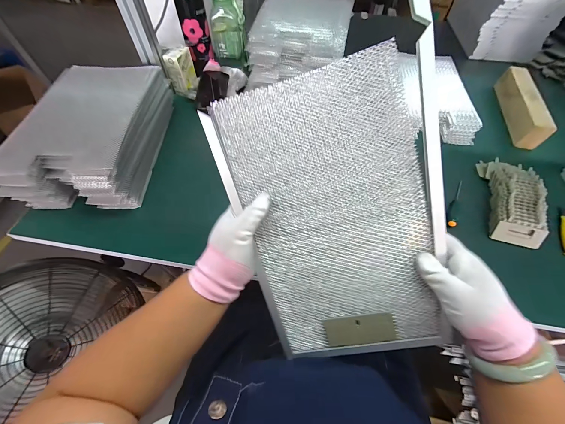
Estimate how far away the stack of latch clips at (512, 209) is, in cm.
51.2
